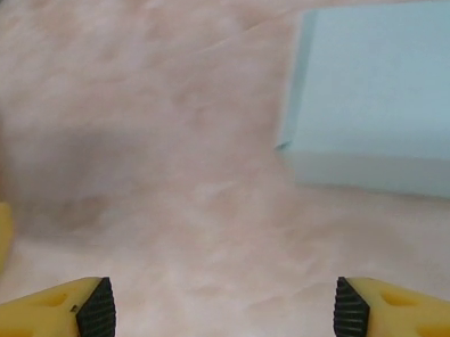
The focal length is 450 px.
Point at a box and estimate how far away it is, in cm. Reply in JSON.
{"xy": [441, 98], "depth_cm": 22.7}
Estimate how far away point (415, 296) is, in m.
0.079
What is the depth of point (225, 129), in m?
0.316
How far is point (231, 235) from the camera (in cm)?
27.5
